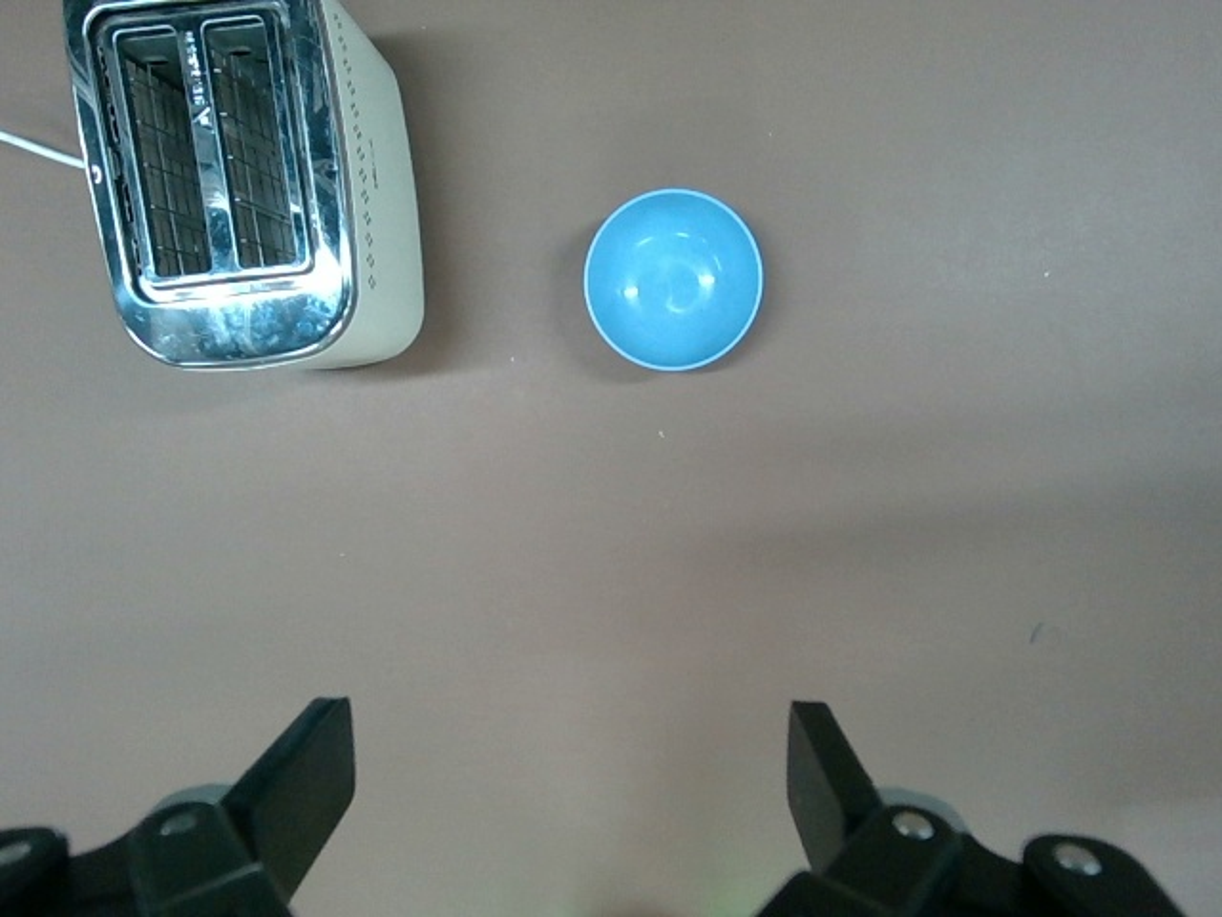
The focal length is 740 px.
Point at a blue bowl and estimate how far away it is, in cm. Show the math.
Position in the image: (673, 262)
Opposite edges: (674, 190), (674, 369)
Size in the image = 369 − 190 = 179 px
Physical size ≈ 13.6 cm
Depth = focal length × physical size ÷ size in the image = 740 × 13.6 ÷ 179 = 56.2 cm
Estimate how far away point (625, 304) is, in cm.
59.0
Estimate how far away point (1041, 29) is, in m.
0.58
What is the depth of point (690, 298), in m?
0.59
